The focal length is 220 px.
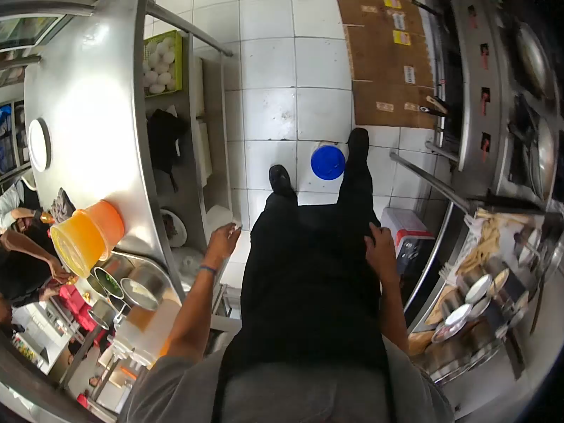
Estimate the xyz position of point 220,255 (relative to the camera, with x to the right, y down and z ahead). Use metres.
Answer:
(-0.152, 0.111, 0.523)

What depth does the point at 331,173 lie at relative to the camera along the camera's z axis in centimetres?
98.3

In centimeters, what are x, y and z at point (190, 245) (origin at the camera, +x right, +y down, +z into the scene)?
(-39.3, 14.9, 87.8)

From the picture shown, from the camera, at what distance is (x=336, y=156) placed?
3.164 feet

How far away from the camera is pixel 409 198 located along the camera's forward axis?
3.865 ft

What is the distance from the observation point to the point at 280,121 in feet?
3.580

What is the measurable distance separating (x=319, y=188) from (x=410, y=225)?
0.565m

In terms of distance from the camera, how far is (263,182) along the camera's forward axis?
1.252 meters

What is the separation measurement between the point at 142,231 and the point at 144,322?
10.73 inches

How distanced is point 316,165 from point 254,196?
1.553ft

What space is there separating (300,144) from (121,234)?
0.961 metres

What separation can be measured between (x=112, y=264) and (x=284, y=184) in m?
0.949

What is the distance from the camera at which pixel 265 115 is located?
1083 millimetres

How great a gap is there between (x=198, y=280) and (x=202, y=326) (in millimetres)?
110

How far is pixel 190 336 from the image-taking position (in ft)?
1.230

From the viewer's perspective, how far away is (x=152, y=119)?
62.7 cm

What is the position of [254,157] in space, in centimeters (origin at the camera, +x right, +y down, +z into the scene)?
(-15.5, -30.3, 119.9)

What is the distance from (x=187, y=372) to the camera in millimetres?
202
